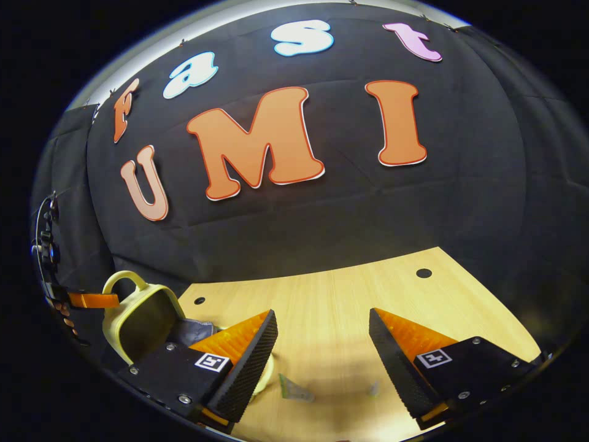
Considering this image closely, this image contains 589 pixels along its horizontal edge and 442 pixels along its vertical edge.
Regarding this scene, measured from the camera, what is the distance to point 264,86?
0.416 meters

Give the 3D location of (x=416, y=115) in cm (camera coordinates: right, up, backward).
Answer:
(33.9, 35.7, -41.5)

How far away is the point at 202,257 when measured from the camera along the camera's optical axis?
27.64 inches

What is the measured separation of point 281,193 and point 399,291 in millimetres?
473

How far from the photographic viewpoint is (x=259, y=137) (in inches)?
19.09

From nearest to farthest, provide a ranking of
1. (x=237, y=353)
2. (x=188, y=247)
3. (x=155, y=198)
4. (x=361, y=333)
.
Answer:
(x=237, y=353) < (x=361, y=333) < (x=155, y=198) < (x=188, y=247)

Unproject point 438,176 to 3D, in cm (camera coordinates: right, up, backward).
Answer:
(45.2, 16.7, -49.2)

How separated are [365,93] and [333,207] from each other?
39.3 centimetres

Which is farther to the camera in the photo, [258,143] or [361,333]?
[258,143]

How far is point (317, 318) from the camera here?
1.567 ft

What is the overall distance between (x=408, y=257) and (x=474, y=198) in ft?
1.214

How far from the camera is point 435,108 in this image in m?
0.390

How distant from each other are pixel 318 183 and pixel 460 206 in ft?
1.712

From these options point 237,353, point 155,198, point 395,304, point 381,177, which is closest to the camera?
point 237,353

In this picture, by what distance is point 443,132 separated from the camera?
42.3cm

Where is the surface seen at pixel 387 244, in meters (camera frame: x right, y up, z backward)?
(0.316, -0.089, -0.620)

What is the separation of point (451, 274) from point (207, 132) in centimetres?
89.0

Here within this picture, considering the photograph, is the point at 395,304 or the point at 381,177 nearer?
the point at 395,304

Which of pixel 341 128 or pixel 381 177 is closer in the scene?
pixel 341 128

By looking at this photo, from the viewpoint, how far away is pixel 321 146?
490 millimetres

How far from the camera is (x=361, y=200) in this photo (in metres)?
0.555

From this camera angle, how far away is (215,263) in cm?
71.3

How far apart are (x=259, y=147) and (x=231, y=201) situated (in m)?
0.202
